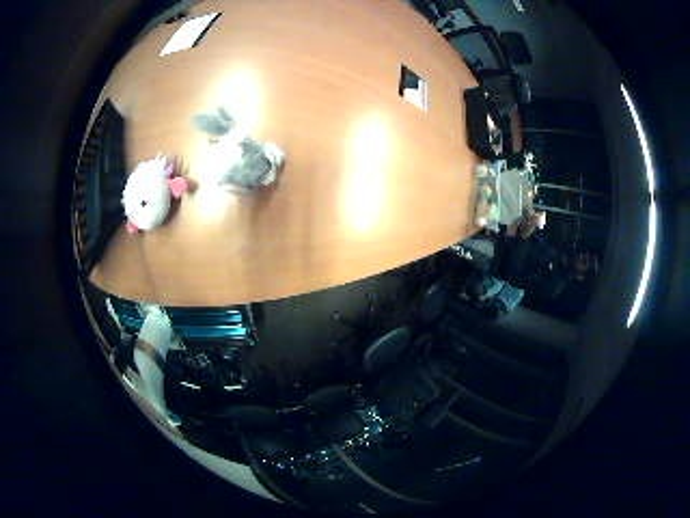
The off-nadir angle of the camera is 37°.
